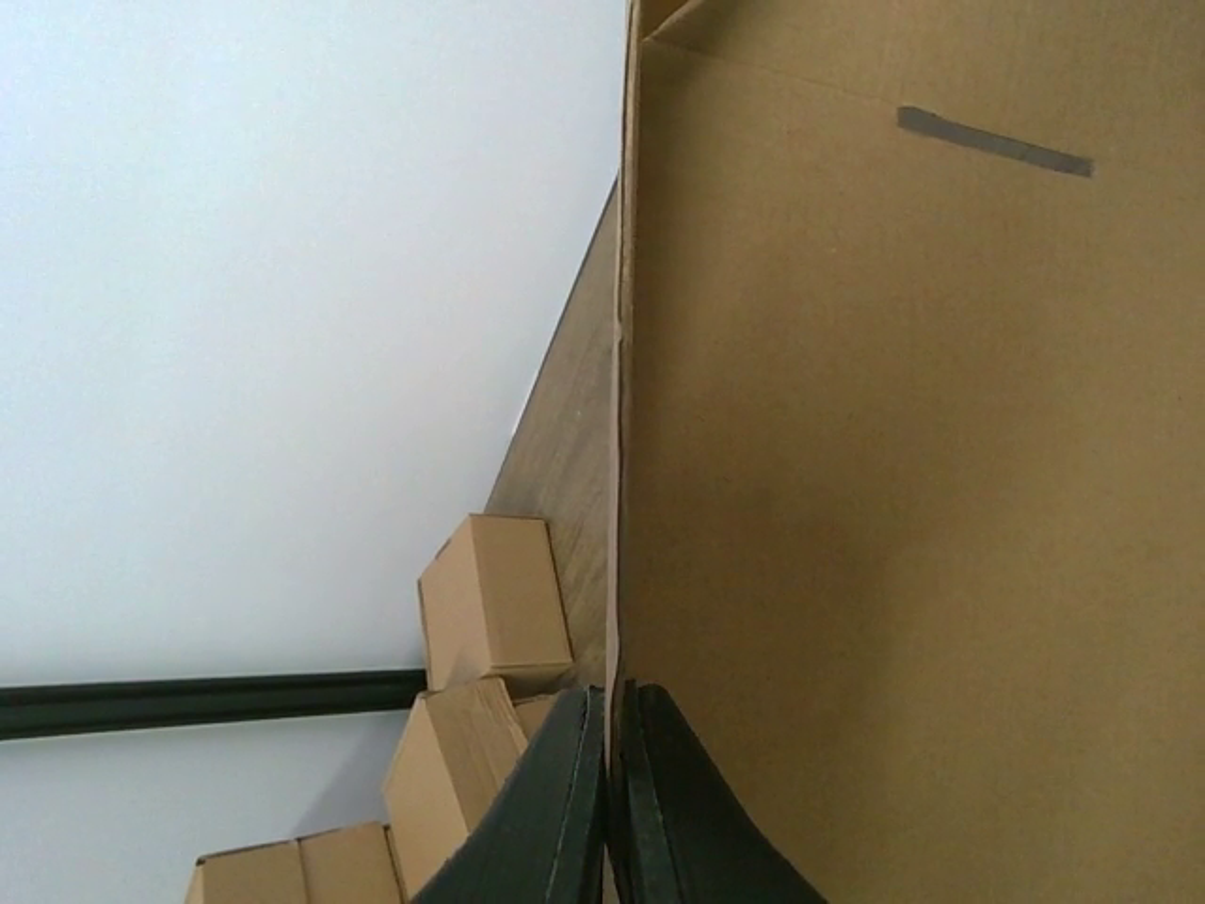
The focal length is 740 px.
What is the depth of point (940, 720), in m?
0.158
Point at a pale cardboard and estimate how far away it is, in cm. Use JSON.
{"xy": [462, 744], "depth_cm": 42.2}
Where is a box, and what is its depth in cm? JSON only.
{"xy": [486, 592], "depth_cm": 48.8}
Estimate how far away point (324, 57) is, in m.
0.434
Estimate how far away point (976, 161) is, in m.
0.179
